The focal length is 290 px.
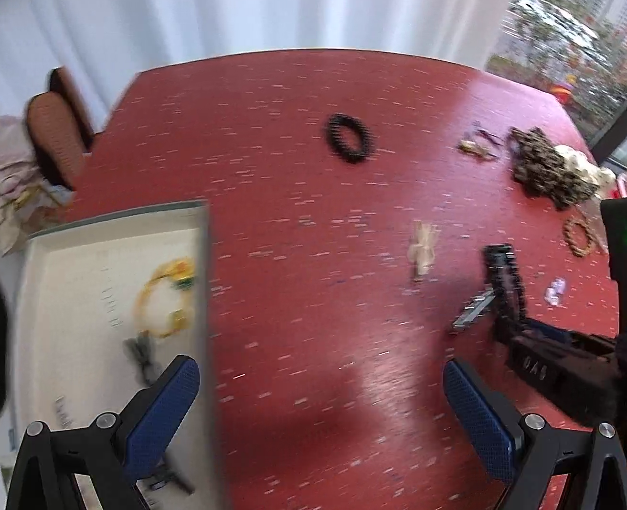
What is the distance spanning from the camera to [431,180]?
0.26m

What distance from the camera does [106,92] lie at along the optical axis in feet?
1.48

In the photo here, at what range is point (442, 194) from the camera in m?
0.25

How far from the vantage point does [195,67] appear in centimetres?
34.4

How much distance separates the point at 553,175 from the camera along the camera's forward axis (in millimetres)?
232

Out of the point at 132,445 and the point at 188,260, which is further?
the point at 188,260

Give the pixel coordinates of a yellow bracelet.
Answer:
(165, 298)

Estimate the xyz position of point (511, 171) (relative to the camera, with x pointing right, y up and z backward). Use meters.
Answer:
(0.223, 0.099, -0.272)

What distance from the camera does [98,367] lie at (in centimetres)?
17.7

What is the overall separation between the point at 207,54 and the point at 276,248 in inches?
17.31

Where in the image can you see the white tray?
(55, 282)

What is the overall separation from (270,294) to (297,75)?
0.28m

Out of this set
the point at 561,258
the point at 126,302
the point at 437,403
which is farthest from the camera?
the point at 561,258

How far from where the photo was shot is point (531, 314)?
20.6cm

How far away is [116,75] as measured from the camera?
16.76 inches

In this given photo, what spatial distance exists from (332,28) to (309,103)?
25.8cm

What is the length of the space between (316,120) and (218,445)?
0.30 meters

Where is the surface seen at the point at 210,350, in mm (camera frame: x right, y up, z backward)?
(-73, -66, -192)

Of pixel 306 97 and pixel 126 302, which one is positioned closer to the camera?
pixel 126 302
